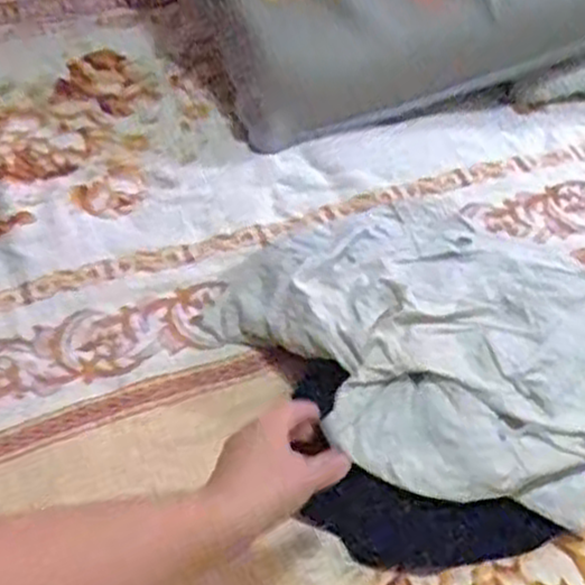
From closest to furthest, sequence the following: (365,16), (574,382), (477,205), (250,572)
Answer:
(250,572), (574,382), (477,205), (365,16)

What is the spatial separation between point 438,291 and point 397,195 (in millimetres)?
171

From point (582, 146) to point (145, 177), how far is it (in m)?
0.479

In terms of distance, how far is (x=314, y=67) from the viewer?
98.8 centimetres

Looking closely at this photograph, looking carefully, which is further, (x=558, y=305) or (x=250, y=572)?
(x=558, y=305)

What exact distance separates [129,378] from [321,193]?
0.296 m

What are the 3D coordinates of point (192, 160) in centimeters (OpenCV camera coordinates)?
(-10.8, -14.2, 91.6)

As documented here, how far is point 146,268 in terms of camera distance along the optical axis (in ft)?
2.590

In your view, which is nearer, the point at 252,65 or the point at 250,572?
the point at 250,572

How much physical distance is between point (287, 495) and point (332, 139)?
0.511m

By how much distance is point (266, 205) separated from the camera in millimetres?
865

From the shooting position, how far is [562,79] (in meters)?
0.998

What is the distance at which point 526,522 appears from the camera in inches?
25.17

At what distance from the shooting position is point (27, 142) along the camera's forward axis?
91.2cm

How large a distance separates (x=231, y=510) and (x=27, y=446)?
8.70 inches

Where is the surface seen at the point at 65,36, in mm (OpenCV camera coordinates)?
(-282, -319, 1048)

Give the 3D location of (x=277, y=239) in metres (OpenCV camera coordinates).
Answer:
(-0.015, -0.050, 0.810)

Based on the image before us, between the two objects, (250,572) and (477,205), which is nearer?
(250,572)

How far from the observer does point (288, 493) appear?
529mm

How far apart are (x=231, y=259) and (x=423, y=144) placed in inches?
10.65

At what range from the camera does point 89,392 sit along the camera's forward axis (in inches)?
27.33

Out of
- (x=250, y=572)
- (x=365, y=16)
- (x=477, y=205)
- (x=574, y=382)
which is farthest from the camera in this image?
(x=365, y=16)

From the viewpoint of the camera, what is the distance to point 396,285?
739mm
